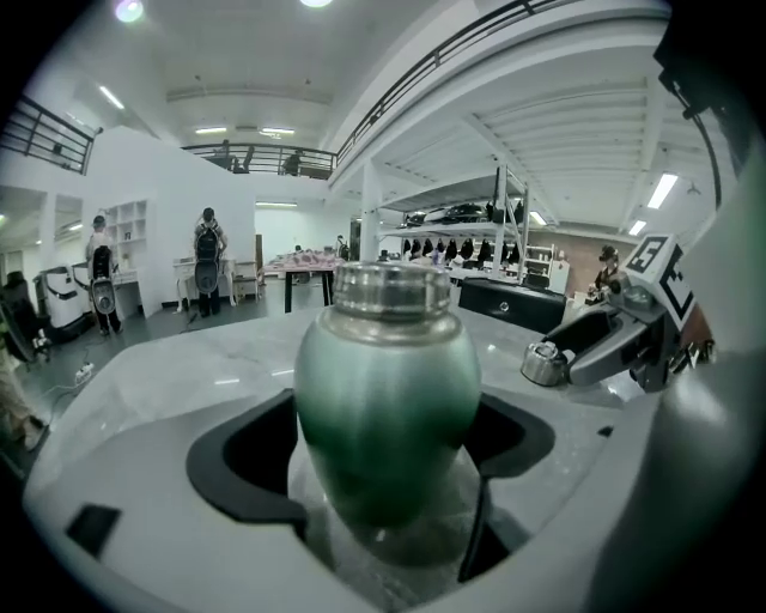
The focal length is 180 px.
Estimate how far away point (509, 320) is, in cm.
35.6
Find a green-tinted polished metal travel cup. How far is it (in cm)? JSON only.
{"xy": [389, 377], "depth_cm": 6.5}
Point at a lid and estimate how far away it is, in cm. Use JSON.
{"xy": [371, 290], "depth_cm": 7.1}
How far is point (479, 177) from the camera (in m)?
1.208
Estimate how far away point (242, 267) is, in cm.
280.5
